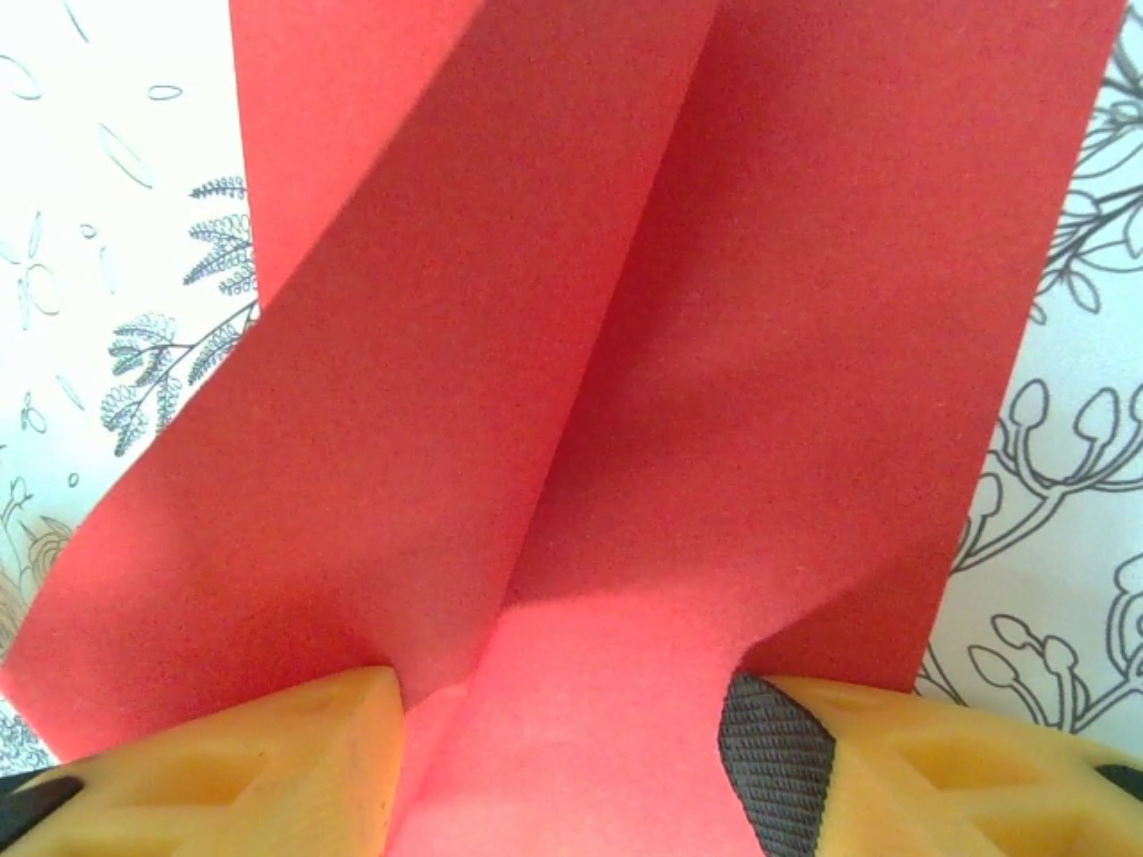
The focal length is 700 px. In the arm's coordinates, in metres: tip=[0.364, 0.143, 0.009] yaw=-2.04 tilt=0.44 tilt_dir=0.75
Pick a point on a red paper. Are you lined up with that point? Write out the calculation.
Red paper: at (759, 482)
Where the gripper would land: (596, 677)
Offset right in the image ≈ 0.021 m
Offset up in the image ≈ 0.031 m
Image right, in the arm's axes = (cos(yaw), sin(yaw)) = (cos(-2.04), sin(-2.04)) = (-0.452, -0.892)
Image up, in the arm's axes = (-sin(yaw), cos(yaw)) = (0.892, -0.452)
Move = offset right × image right + offset up × image up = 0.021 × (-0.452, -0.892) + 0.031 × (0.892, -0.452) = (0.018, -0.033) m
Goal = tip + move = (0.364, 0.143) + (0.018, -0.033) = (0.382, 0.110) m
Distance to move = √(0.018² + (-0.033)²) = 0.038 m
Lined up (within 0.02 m)? 0.038 ≥ 0.02, so no
